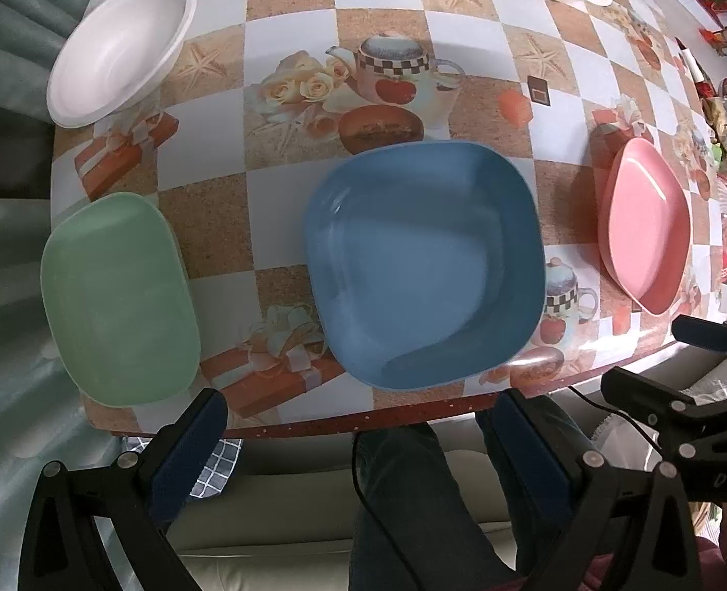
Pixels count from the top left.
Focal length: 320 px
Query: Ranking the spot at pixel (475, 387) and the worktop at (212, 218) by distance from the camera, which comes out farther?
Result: The spot at pixel (475, 387).
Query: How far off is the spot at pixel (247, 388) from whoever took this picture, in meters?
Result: 0.204m.
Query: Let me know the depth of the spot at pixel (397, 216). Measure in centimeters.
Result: 18.7cm.
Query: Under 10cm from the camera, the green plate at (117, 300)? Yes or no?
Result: No.
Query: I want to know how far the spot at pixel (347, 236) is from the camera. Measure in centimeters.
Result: 18.6cm.
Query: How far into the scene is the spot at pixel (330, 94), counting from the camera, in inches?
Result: 6.8in.
